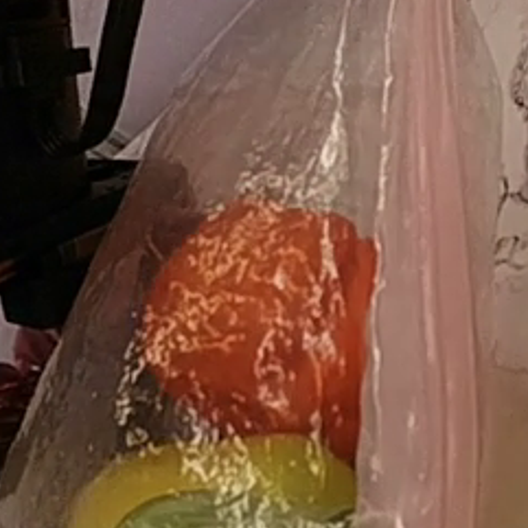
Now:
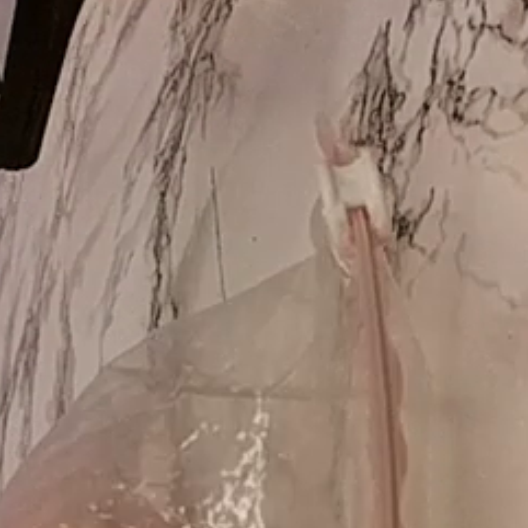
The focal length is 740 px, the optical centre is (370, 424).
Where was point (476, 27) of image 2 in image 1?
[500, 196]
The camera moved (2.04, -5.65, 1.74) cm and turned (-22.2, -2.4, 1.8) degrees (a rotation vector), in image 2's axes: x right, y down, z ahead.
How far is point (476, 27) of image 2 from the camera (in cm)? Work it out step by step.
In image 1: (500, 196)
Lens distortion: too large to triangulate
Depth by eye ≈ 16.2 cm
